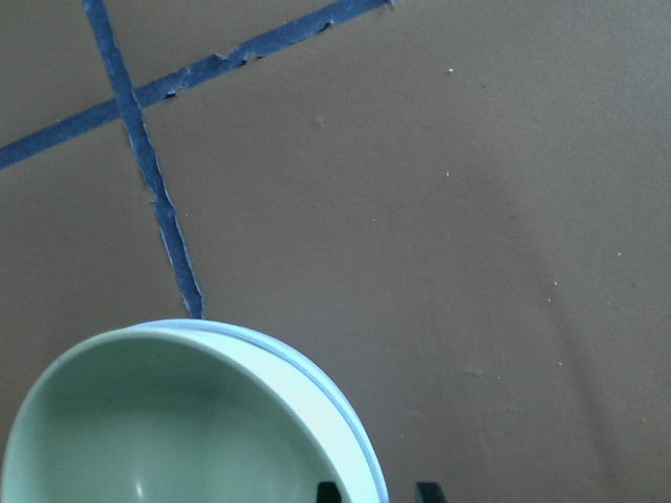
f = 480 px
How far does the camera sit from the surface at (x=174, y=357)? 7.4 in
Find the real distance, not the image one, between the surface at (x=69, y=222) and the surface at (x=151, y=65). 3.3 in
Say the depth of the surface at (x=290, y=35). 8.4 in
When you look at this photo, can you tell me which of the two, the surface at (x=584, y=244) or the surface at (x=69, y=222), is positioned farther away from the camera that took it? the surface at (x=69, y=222)
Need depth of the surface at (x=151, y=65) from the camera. 8.8 in
